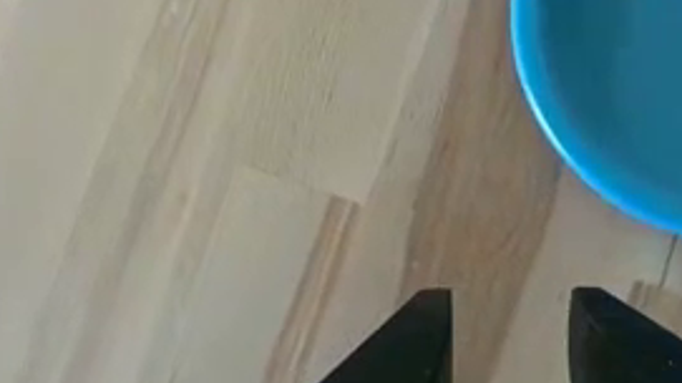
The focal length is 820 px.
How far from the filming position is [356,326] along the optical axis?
0.26 m

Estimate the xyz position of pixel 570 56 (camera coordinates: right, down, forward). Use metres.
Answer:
(0.073, -0.043, 0.251)

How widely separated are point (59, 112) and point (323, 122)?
8.9cm

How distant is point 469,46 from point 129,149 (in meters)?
0.12

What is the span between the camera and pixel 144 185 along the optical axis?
27.8 centimetres

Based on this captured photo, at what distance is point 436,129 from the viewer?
0.26m

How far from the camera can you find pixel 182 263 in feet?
0.90

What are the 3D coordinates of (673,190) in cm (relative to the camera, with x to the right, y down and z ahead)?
(10.5, 0.0, 24.6)

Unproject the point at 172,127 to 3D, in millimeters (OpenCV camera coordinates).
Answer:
(-54, -21, 278)

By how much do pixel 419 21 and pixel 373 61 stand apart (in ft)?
0.07

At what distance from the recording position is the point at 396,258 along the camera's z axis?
26.2 centimetres

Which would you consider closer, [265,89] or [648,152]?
[648,152]

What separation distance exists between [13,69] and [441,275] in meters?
0.16

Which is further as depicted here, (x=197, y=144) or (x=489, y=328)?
(x=197, y=144)

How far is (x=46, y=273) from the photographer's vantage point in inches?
11.12

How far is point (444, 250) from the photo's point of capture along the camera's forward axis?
25.9 cm

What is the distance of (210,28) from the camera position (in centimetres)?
27.8

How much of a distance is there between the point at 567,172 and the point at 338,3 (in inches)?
3.66

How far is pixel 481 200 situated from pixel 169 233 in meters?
0.10

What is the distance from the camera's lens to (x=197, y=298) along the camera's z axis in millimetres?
273

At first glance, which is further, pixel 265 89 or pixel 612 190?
pixel 265 89
